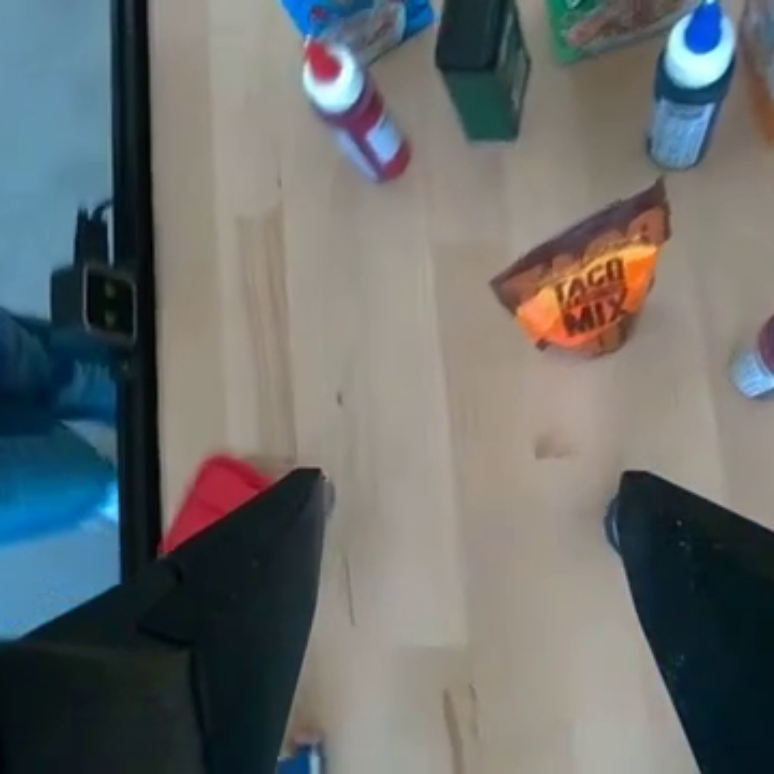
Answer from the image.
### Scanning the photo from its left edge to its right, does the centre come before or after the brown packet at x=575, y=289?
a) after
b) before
b)

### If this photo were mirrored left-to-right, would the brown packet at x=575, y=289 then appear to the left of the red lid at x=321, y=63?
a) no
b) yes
b)

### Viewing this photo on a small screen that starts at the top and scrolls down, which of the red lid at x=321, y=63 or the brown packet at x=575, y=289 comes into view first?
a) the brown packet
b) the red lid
b)

